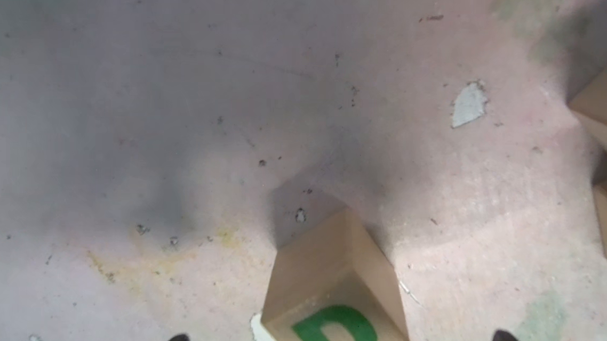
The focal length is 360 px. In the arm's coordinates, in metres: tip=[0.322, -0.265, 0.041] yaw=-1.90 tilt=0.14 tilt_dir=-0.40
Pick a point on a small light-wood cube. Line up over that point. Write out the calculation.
Small light-wood cube: pixel (332, 310)
Going straight down, the gripper lands at: (340, 337)
Offset right in the picture ≈ -0.003 m
Offset up in the picture ≈ 0.011 m
Picture right, in the arm's axes = (cos(yaw), sin(yaw)) = (cos(-1.90), sin(-1.90)) = (-0.323, -0.946)
Picture up, in the arm's axes = (-sin(yaw), cos(yaw)) = (0.946, -0.323)
Move = offset right × picture right + offset up × picture up = -0.003 × (-0.323, -0.946) + 0.011 × (0.946, -0.323) = (0.011, -0.001) m
New position = tip + move = (0.322, -0.265) + (0.011, -0.001) = (0.333, -0.266) m
Length of the move = √(0.011² + (-0.001)²) = 0.011 m
Lined up already (within 0.02 m)? 0.011 < 0.02, so yes
